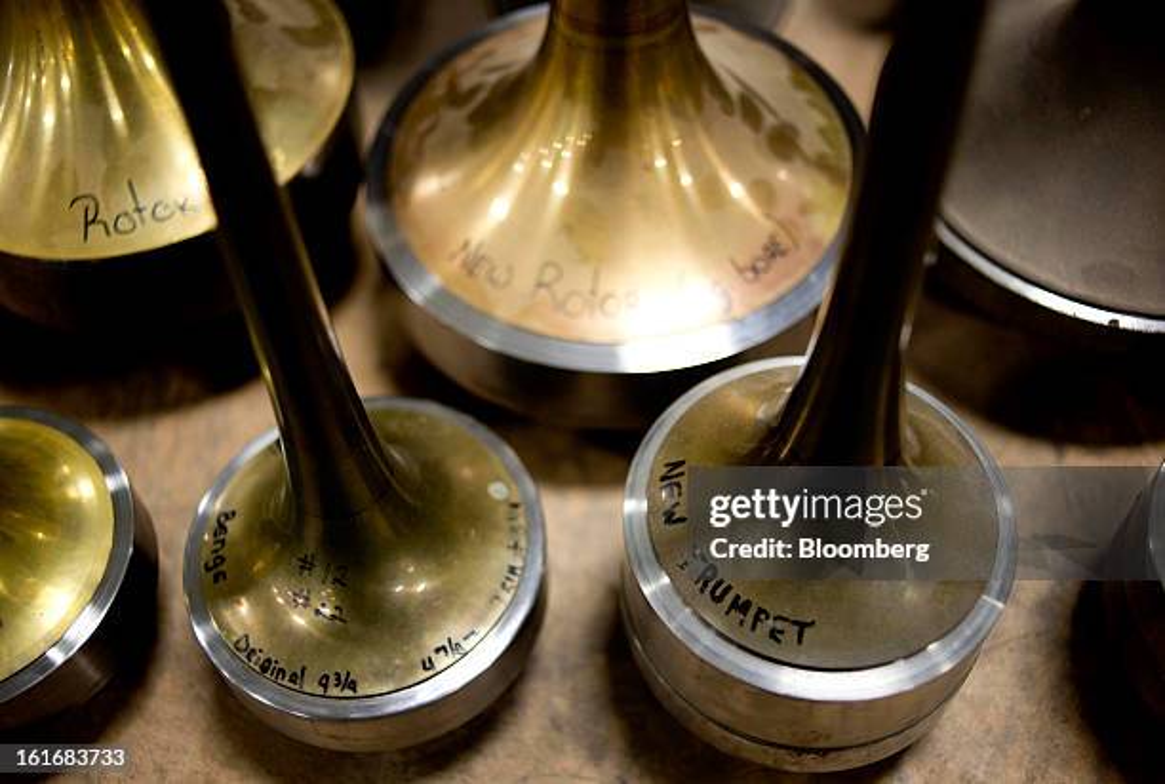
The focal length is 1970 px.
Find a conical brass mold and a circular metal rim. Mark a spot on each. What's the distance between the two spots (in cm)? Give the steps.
Conical brass mold: at (802, 621), depth ~ 66.2 cm
Circular metal rim: at (794, 674), depth ~ 65.7 cm
Difference in the image plane ~ 1.7 cm
Depth difference = 66.2 - 65.7 = 0.5 cm
Straight-line distance = sqrt(difference in the image plane**2 + depth difference**2) = sqrt(1.7**2 + 0.5**2) = 1.8 cm
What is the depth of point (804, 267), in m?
0.782
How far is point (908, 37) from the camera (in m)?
0.538
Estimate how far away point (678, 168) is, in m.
0.789
